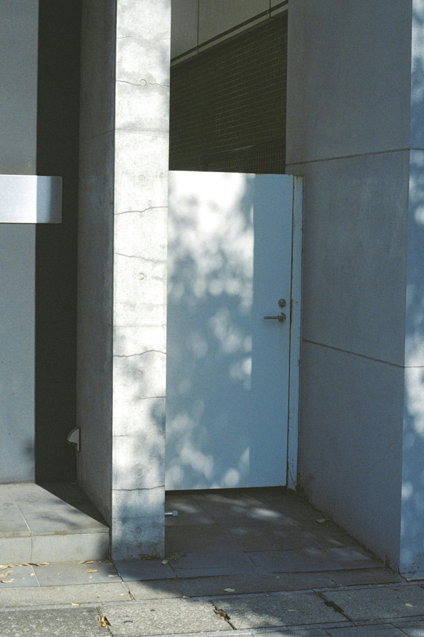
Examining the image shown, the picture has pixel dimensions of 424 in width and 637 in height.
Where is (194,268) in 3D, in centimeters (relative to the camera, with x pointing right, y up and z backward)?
(-14, 38, -699)

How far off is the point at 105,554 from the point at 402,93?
340 cm

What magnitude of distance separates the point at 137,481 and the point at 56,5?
11.3 ft

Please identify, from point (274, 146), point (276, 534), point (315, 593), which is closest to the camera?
point (315, 593)

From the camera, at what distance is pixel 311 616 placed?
5.01 metres

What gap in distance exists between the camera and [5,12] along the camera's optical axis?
6.48 meters

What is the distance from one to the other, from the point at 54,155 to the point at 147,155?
127 cm

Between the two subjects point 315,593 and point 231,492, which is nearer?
point 315,593

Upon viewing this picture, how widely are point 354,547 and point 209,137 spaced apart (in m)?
7.18

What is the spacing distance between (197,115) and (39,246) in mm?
6343

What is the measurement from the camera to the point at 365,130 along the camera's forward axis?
20.2 ft

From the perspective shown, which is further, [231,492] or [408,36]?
[231,492]

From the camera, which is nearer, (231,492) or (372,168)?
(372,168)

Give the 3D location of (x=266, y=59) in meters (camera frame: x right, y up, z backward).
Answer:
(0.58, 2.78, -9.91)

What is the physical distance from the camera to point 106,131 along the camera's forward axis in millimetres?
5784

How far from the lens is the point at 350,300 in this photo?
6.40 meters

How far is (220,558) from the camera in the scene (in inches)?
230

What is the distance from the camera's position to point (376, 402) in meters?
5.96

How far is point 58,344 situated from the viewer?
22.3 feet

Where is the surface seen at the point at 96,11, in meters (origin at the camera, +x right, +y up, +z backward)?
(-0.76, 2.04, -6.13)

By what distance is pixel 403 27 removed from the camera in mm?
5647

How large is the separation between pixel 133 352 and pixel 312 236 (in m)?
2.05

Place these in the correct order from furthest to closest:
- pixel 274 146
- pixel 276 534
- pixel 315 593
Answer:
pixel 274 146 > pixel 276 534 > pixel 315 593
